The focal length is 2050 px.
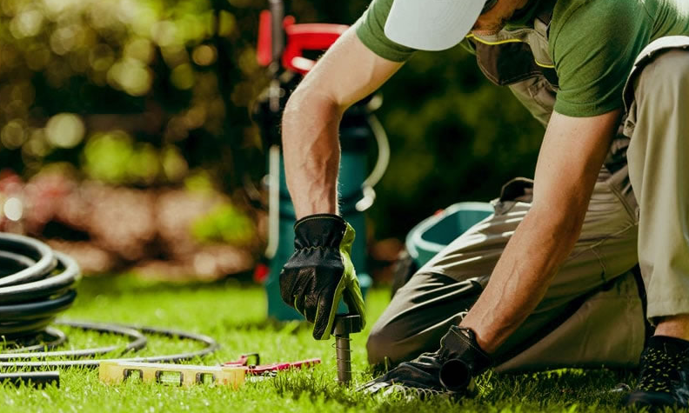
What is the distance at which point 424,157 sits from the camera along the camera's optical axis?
491 inches

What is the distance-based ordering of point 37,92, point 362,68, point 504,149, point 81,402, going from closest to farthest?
point 81,402 < point 362,68 < point 504,149 < point 37,92

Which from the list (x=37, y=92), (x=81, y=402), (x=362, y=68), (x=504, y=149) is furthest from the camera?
(x=37, y=92)

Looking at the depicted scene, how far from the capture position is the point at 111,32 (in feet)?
46.8

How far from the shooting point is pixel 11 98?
1442 cm

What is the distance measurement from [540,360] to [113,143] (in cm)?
931

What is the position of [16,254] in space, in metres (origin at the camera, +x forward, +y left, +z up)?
(7.99, 1.28, -0.19)

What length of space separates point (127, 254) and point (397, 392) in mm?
9469

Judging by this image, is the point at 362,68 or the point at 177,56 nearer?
the point at 362,68

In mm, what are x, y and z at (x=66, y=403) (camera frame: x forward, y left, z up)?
(4780, 647, -457)

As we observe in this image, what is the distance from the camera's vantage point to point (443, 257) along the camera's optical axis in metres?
6.61

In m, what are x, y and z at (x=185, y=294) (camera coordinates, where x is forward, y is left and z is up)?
(11.50, 0.89, -0.49)

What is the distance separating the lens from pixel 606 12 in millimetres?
4775

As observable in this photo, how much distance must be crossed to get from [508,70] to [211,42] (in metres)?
7.89

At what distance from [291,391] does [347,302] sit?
39cm

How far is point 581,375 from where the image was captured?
6.35 m

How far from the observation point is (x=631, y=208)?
20.5 ft

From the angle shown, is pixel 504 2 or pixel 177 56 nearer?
pixel 504 2

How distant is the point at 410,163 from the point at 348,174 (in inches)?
151

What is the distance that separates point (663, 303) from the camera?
15.2 feet

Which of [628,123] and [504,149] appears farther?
[504,149]

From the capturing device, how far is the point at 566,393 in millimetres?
5448

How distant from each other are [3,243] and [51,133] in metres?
6.84
